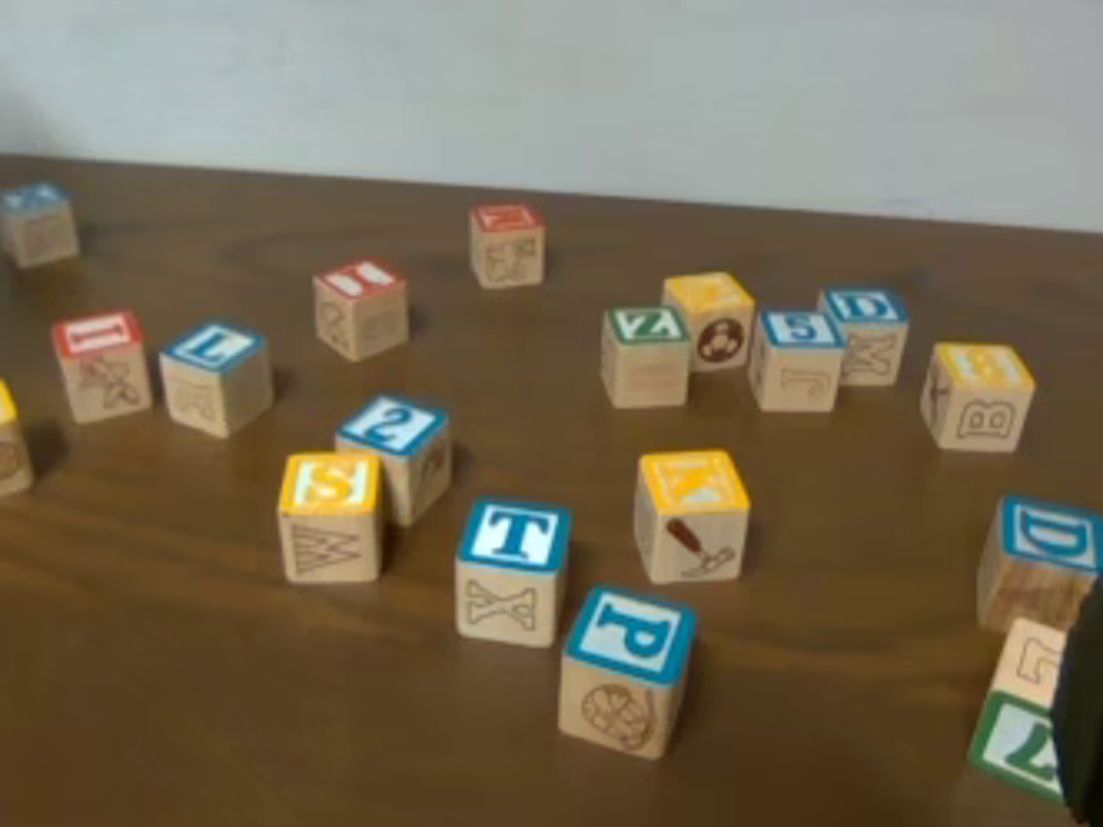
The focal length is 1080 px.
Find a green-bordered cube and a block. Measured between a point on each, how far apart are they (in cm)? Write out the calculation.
Green-bordered cube: pixel (642, 330), depth ≈ 42.2 cm
Block: pixel (629, 645), depth ≈ 28.1 cm
Gap in the image plane ≈ 8.9 cm
Depth gap = 42.2 - 28.1 = 14.1 cm
Distance = √(gap in the image plane² + depth gap²) = √(8.9² + 14.1²) = 16.7 cm
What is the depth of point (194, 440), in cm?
41.0
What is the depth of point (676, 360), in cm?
42.2
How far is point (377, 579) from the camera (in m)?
0.348
